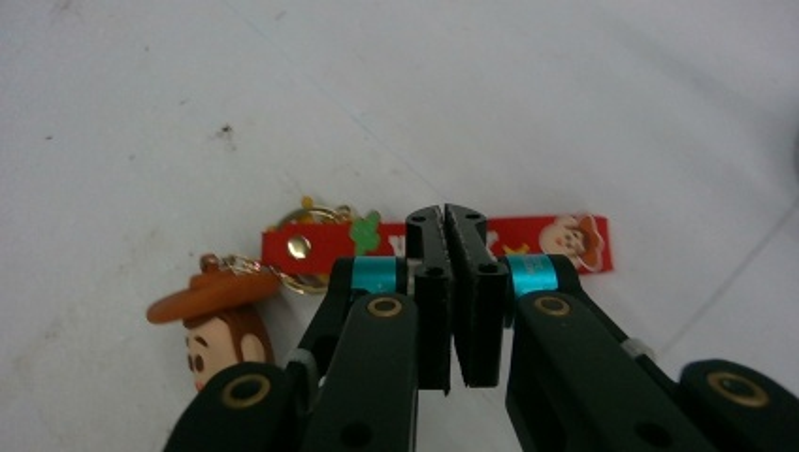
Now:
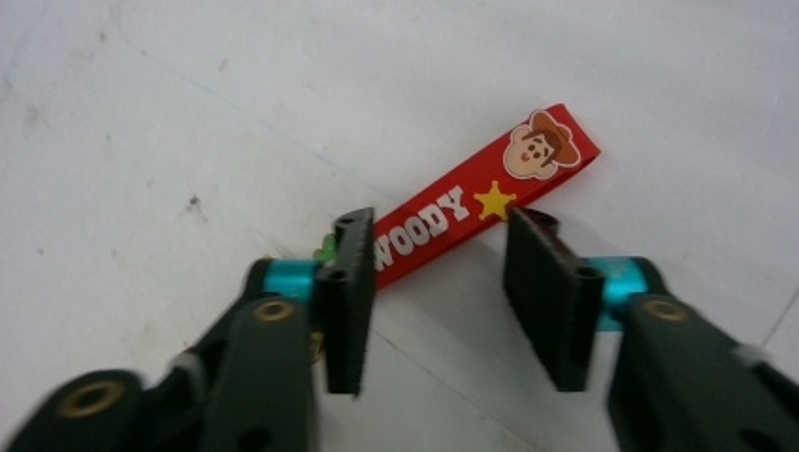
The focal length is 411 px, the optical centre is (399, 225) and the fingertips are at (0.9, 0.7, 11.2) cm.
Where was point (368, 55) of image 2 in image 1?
[418, 46]
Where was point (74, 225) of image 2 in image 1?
[92, 121]
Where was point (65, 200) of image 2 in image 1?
[86, 95]
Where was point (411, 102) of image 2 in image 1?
[448, 97]
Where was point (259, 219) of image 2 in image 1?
[287, 160]
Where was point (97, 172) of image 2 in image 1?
[127, 77]
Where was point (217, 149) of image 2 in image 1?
[259, 89]
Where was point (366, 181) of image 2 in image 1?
[395, 152]
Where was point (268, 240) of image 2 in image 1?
[293, 180]
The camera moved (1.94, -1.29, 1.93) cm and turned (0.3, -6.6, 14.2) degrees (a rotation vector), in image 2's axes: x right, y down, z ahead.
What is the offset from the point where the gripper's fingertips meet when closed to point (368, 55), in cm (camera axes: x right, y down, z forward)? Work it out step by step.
Match in image 1: (418, 46)
Lens distortion: small
Without the rotation = (418, 46) rotated by (-0.3, 6.6, -14.2) degrees = (421, 42)
Disparity in x = 421 - 368 = 53 px
Pixels from centre = 421 - 399 = 22 px
Depth = (focal length * move right - pixels from centre * move ahead) / disparity = (411 * 1.94 - 22 * 1.93) / 53 = (797.34 - 42.46) / 53 = 754.88 / 53 = 14.2 cm
Right of the camera = (x - centre x) * depth / focal length = (368 - 399) * 14.2 / 411 = -1.1 cm
Down from the camera = (y - centre y) * depth / focal length = (55 - 225) * 14.2 / 411 = -5.9 cm
Offset = (right, down, depth) - fingertips = (-1.1, -5.9, 14.2) - (0.9, 0.7, 11.2) = (-2.0, -6.6, 3.0) cm
Between the fingers? no
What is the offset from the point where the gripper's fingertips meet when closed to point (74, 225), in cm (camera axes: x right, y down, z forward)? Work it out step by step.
Match in image 1: (92, 121)
Lens distortion: small
Without the rotation = (92, 121) rotated by (-0.3, 6.6, -14.2) degrees = (146, 198)
Disparity in x = 146 - 74 = 72 px
Pixels from centre = 146 - 399 = -253 px
Depth = (focal length * move right - pixels from centre * move ahead) / disparity = (411 * 1.94 - (-253) * 1.93) / 72 = (797.34 - (-488.29)) / 72 = 1285.63 / 72 = 17.9 cm
Right of the camera = (x - centre x) * depth / focal length = (74 - 399) * 17.9 / 411 = -14.2 cm
Down from the camera = (y - centre y) * depth / focal length = (225 - 225) * 17.9 / 411 = 0.0 cm
Offset = (right, down, depth) - fingertips = (-14.2, 0.0, 17.9) - (0.9, 0.7, 11.2) = (-15.1, -0.7, 6.7) cm
Between the fingers? no
